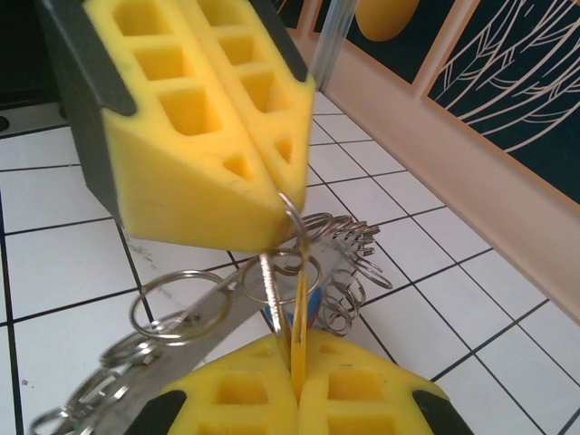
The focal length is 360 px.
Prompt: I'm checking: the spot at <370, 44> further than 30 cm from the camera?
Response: Yes

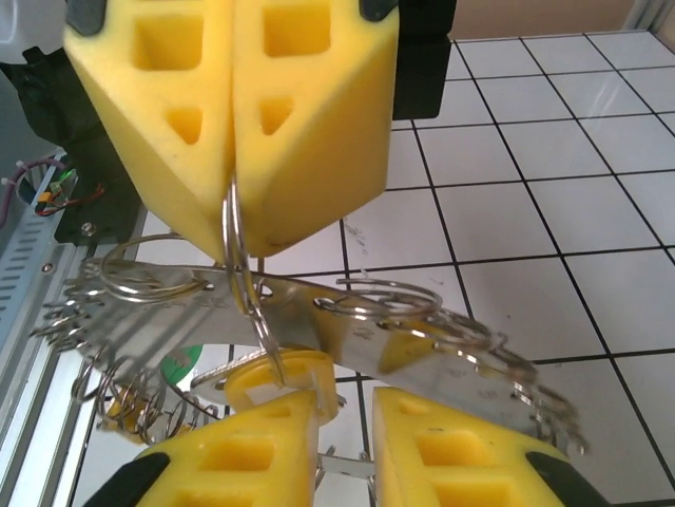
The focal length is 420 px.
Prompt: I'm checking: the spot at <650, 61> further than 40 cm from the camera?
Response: Yes

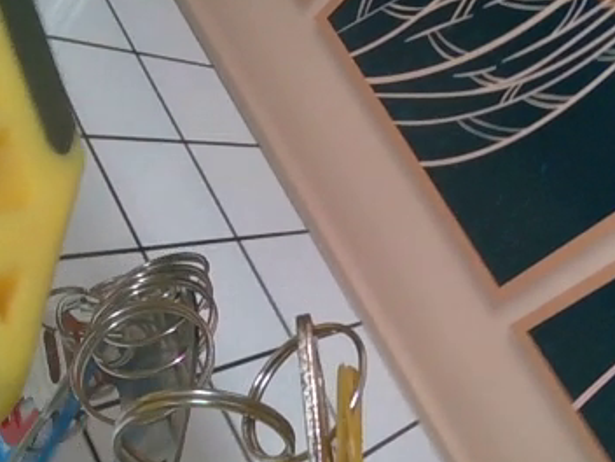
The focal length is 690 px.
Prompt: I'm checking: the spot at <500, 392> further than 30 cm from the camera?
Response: Yes

